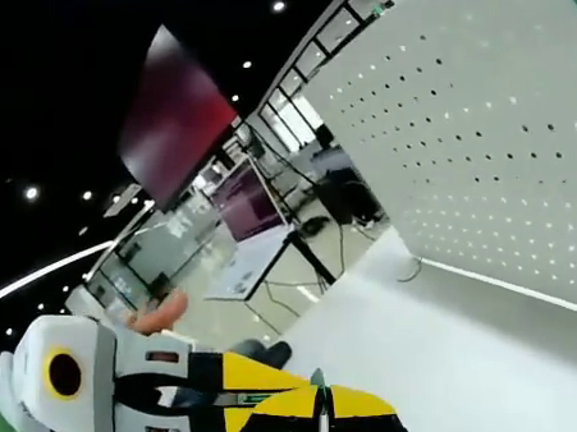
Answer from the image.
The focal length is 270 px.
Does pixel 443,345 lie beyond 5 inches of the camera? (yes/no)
yes
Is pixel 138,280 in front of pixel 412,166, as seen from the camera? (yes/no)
no
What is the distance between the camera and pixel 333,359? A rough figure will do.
about 16 inches
